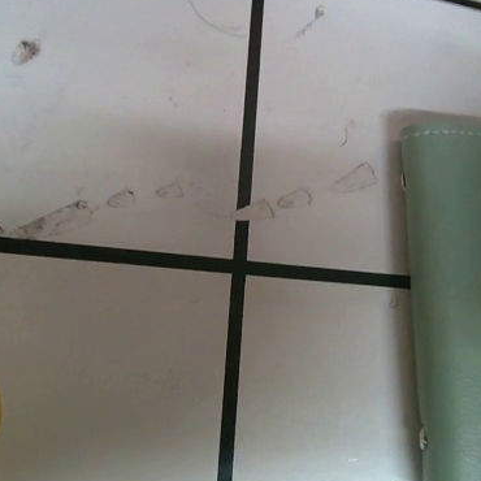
The lateral move that lines the hand up with the card holder at (479,264) is 6.4 cm right.
To be level with the card holder at (479,264), the gripper must still advance 5.1 cm.
